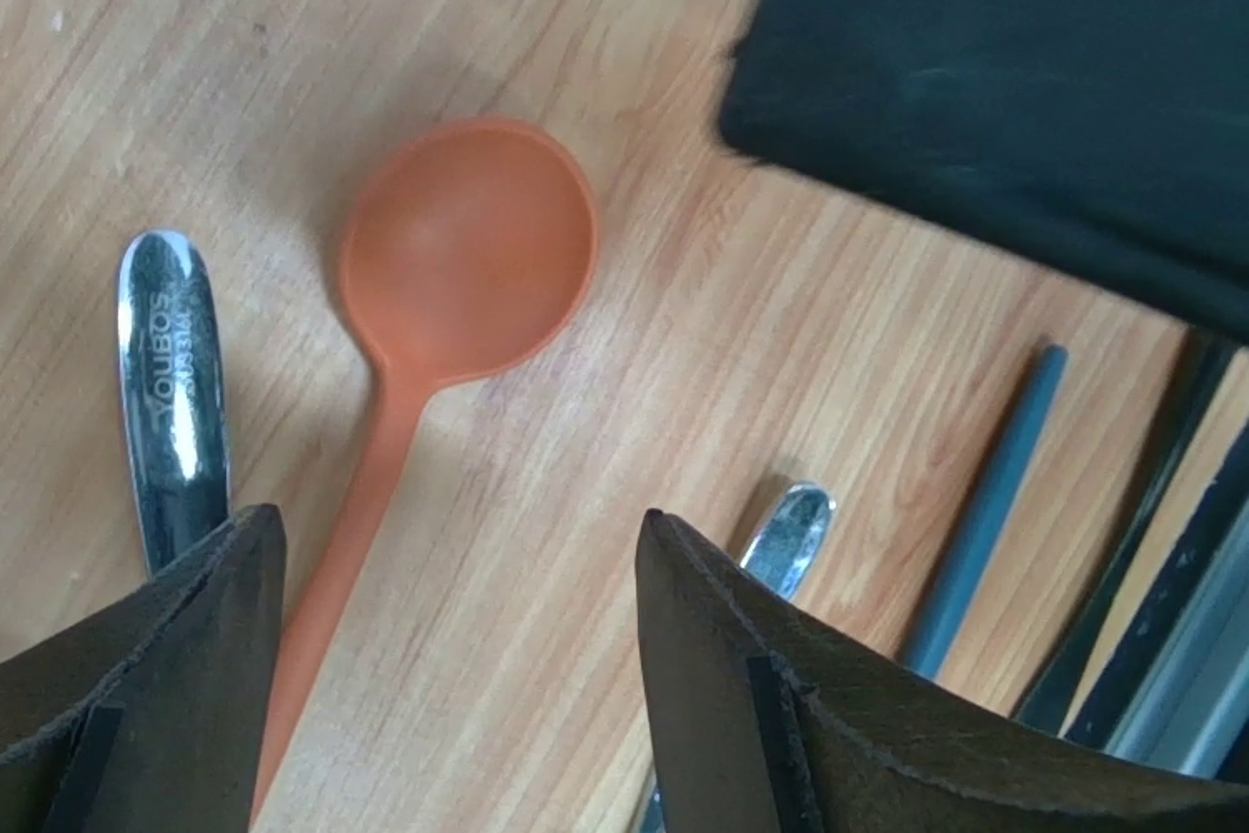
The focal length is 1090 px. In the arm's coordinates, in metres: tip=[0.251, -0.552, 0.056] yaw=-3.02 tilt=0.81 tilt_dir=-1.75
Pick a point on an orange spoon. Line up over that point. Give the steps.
Orange spoon: at (468, 250)
Where the gripper would land: (394, 492)
Offset right in the image ≈ 0.010 m
Offset up in the image ≈ 0.041 m
Image right, in the arm's axes = (cos(yaw), sin(yaw)) = (cos(-3.02), sin(-3.02)) = (-0.993, -0.121)
Image up, in the arm's axes = (-sin(yaw), cos(yaw)) = (0.121, -0.993)
Move = offset right × image right + offset up × image up = 0.010 × (-0.993, -0.121) + 0.041 × (0.121, -0.993) = (-0.005, -0.042) m
New position = tip + move = (0.251, -0.552) + (-0.005, -0.042) = (0.246, -0.594) m
Distance to move = √((-0.005)² + (-0.042)²) = 0.042 m
Lined up to begin with (within 0.02 m)? 0.042 ≥ 0.02, so no
